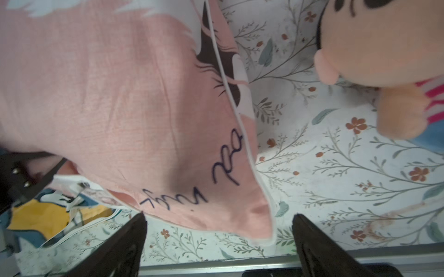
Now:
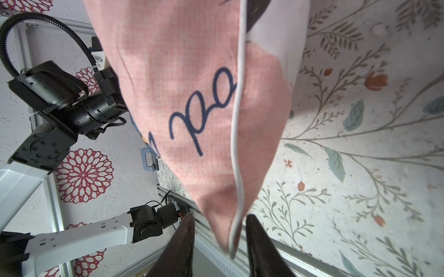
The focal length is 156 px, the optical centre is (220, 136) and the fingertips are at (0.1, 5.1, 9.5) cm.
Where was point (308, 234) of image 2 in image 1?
[204, 246]
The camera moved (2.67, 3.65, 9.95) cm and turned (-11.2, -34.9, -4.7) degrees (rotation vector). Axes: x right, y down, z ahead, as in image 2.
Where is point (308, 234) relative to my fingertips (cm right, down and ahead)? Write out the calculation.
Same point in image 1: (204, 246)
Lens distortion: small, but non-square pixels can throw off triangulation
Estimated depth: about 17.3 cm
Right of the camera: about 9.9 cm
Down from the camera: about 10.2 cm
Offset = (right, down, depth) - fingertips = (9.9, 10.2, 17.3) - (0.1, 5.1, 9.5) = (9.8, 5.1, 7.8) cm
If I closed now, would that point be between the fingertips? no
